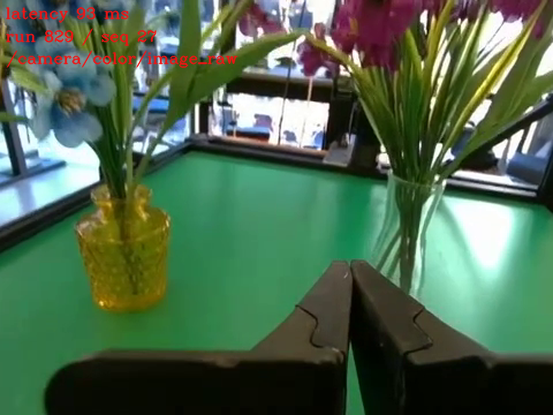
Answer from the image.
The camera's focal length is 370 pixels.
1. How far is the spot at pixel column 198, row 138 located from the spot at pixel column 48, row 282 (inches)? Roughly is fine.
20 inches
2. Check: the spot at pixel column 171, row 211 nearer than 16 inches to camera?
Nope
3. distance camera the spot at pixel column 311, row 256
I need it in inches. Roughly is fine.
18 inches
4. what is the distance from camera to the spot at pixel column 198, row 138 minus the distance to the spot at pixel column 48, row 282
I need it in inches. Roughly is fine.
18 inches
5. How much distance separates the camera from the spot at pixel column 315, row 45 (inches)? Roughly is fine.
10 inches
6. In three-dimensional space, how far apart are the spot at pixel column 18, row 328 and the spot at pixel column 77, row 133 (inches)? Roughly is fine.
9 inches
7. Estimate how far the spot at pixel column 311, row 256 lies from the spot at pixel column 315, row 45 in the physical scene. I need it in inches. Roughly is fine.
10 inches
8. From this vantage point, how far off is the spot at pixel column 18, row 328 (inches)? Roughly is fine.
13 inches
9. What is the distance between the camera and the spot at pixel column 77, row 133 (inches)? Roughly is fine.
6 inches
